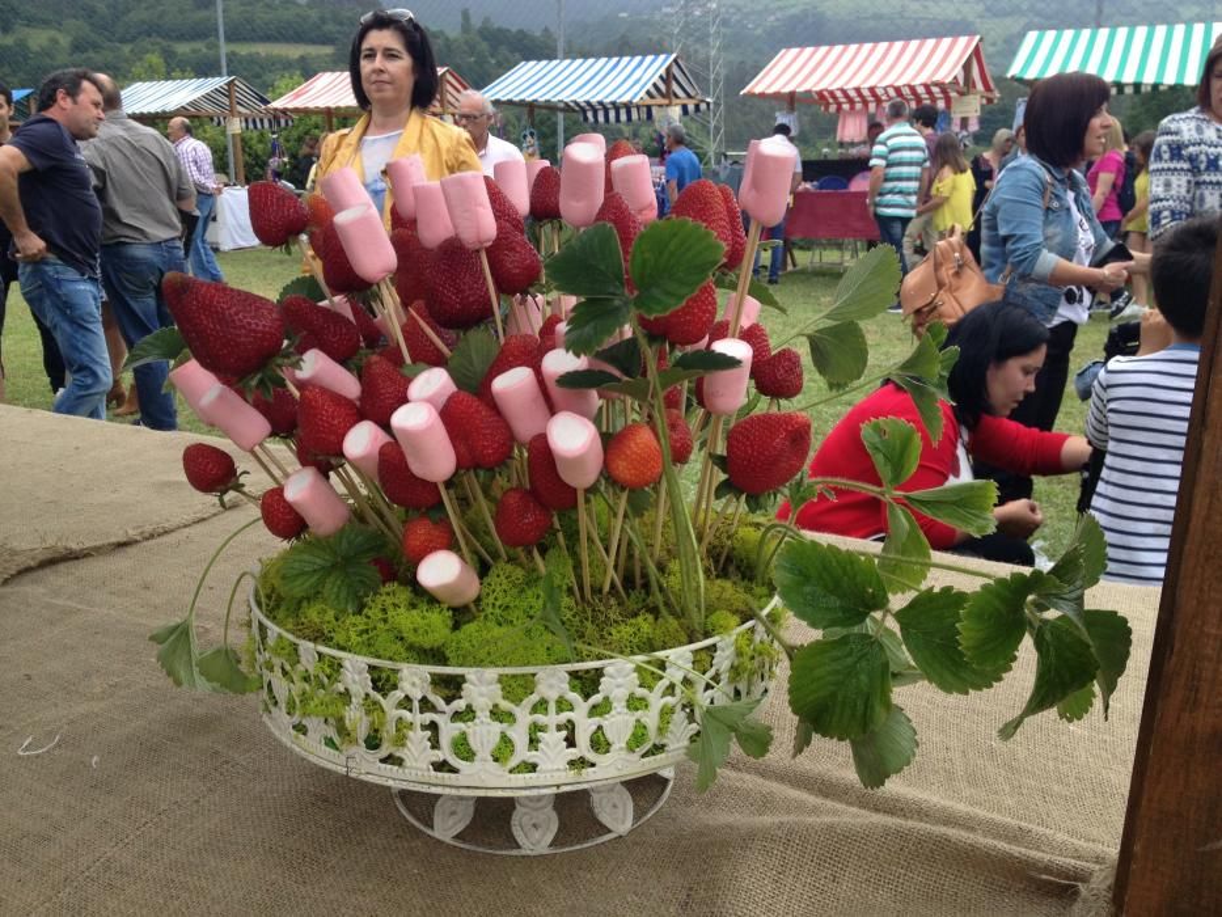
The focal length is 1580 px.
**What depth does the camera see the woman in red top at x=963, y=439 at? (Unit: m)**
3.59 m

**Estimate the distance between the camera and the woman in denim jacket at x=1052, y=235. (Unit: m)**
4.25 m

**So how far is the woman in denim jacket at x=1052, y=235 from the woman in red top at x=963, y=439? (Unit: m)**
0.95 m

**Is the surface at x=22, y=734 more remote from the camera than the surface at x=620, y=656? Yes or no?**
yes

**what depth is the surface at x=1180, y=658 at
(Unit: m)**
1.52 m

